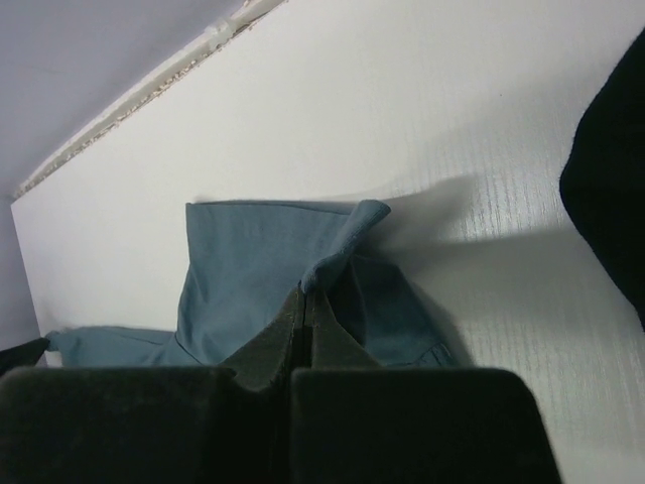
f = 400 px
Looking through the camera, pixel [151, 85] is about 0.30 m away.
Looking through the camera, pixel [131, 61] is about 0.28 m away.
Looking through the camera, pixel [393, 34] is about 0.17 m away.
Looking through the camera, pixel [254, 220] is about 0.24 m away.
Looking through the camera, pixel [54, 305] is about 0.55 m away.
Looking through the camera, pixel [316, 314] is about 0.11 m away.
